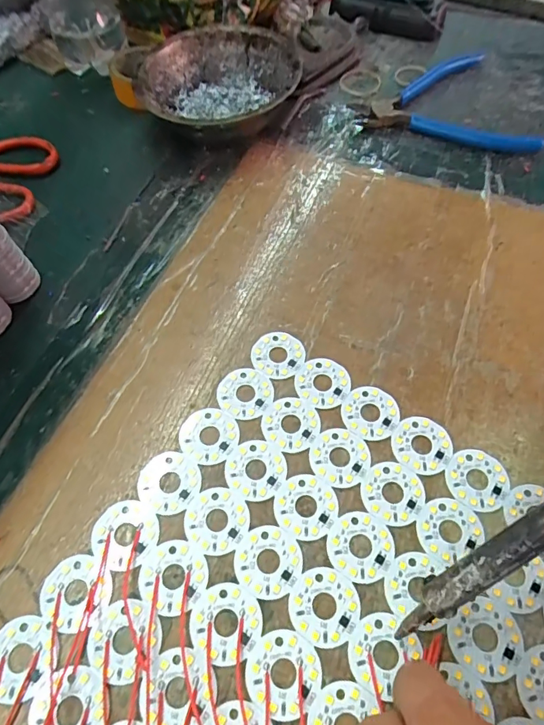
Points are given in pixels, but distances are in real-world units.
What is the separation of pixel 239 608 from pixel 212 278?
189mm

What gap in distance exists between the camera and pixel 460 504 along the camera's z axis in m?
0.225

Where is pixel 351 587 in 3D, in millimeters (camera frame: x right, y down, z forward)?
(36, 101, 207)

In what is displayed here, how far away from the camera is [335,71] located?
0.408 m

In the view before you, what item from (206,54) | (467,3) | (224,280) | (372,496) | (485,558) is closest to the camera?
(485,558)

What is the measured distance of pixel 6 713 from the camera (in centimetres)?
18.6

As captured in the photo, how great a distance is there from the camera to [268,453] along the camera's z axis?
0.783 feet

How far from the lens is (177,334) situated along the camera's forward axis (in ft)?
0.906

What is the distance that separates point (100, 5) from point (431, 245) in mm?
366

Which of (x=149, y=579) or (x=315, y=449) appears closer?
(x=149, y=579)

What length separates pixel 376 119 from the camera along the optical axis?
0.380 metres

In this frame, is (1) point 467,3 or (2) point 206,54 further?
(1) point 467,3

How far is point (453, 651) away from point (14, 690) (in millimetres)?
182

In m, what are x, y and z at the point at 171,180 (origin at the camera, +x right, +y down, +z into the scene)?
(-0.077, -0.138, 0.353)

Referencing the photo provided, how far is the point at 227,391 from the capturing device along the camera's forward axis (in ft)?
0.841

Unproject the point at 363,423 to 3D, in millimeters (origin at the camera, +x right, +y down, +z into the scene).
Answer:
(49, 32, 247)

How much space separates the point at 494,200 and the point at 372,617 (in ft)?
0.952

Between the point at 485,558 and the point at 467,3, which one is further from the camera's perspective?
the point at 467,3

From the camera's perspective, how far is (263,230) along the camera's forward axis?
0.319m

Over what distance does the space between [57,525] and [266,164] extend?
0.926ft

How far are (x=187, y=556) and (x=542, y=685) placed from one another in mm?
157

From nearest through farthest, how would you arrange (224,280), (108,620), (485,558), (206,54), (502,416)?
(485,558)
(108,620)
(502,416)
(224,280)
(206,54)

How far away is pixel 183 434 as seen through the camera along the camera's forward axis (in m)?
0.244
